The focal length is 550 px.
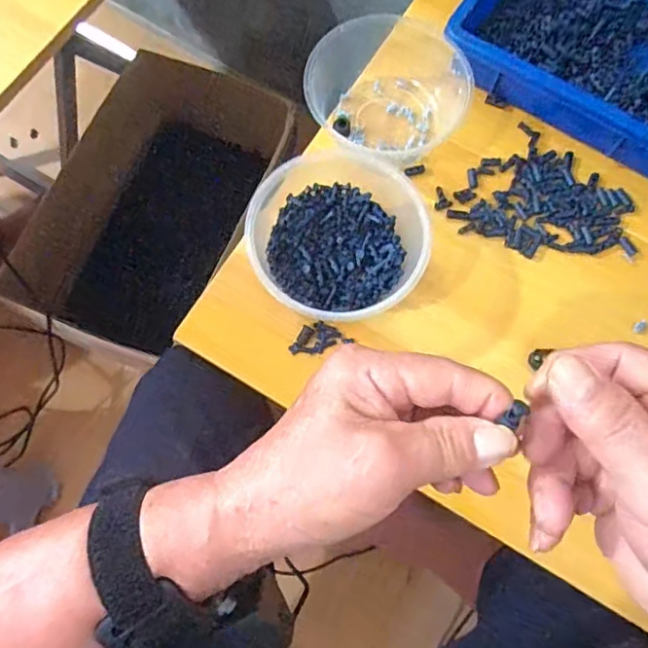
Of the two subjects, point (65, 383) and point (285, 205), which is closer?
point (285, 205)

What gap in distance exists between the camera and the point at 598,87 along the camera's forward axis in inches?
20.10

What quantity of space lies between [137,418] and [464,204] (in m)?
0.344

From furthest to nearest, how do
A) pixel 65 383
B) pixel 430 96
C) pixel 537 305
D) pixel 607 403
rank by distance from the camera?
1. pixel 65 383
2. pixel 430 96
3. pixel 537 305
4. pixel 607 403

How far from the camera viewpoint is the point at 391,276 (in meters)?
0.458

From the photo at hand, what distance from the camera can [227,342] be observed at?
1.570ft

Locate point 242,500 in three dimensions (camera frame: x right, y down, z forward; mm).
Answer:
(-32, 69, 215)

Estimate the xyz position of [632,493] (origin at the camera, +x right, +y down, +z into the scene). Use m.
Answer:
(0.108, 0.060, 0.192)

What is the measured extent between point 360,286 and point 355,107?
0.627 ft

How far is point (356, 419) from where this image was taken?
0.215 m

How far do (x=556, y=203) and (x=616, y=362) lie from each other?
0.311 metres

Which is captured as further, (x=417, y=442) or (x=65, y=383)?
(x=65, y=383)

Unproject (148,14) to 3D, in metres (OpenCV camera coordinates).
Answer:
(-0.348, -0.615, 1.089)

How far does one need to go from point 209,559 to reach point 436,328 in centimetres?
30.1

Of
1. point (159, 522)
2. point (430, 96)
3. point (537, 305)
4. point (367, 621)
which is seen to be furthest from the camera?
point (367, 621)

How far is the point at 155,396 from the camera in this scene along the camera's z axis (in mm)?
472

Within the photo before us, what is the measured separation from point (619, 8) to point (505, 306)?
0.330m

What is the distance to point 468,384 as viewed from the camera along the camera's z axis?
22.7 cm

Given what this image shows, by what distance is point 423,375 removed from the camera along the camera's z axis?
22.5 centimetres

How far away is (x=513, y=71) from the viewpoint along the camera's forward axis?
1.660 feet

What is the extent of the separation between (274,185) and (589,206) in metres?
0.281

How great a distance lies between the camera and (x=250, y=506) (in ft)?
0.703

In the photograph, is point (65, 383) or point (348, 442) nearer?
point (348, 442)
